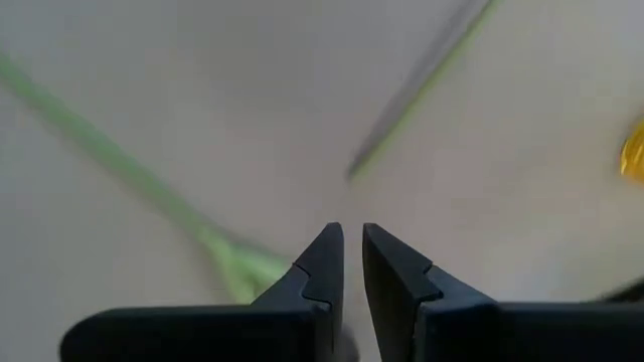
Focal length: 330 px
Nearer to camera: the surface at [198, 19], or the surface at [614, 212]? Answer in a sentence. The surface at [198, 19] is the nearer one.
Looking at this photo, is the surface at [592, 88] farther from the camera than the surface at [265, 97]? yes
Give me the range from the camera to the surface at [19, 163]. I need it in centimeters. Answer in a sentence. It's roughly 15.7 cm from the lens.
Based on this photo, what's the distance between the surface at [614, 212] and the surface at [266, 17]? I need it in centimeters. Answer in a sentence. My estimate is 28.1 cm.
